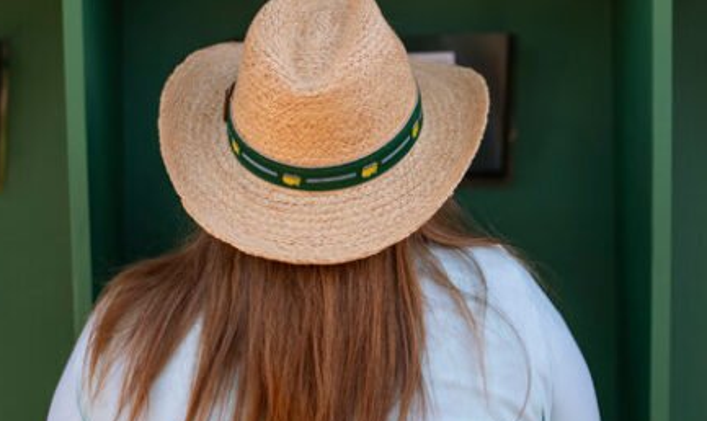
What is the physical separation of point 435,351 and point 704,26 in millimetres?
1246

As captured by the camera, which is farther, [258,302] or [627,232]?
[627,232]

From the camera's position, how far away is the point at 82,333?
162 cm

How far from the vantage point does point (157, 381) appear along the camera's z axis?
4.78ft

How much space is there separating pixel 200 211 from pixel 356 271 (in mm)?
223

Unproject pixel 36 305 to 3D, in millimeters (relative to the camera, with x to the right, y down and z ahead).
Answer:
(-645, 195, 2432)

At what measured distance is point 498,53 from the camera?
2.35 metres

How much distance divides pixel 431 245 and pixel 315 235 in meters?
0.19

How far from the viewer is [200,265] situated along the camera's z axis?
1.52m

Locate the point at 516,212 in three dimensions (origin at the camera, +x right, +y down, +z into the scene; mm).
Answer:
(333, 5, 2429)

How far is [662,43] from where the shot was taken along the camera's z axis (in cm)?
195

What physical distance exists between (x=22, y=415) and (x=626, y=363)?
48.2 inches

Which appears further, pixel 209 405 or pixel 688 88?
pixel 688 88

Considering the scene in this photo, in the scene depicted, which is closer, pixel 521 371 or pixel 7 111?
pixel 521 371

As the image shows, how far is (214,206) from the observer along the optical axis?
59.7 inches

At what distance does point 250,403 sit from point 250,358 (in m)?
0.05

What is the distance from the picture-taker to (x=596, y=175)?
2.42 meters

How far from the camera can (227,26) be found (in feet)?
7.86

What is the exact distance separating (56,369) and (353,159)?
1203 mm

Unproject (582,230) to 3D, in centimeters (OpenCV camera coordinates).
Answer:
(47, 4, 243)

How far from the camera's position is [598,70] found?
7.89 ft
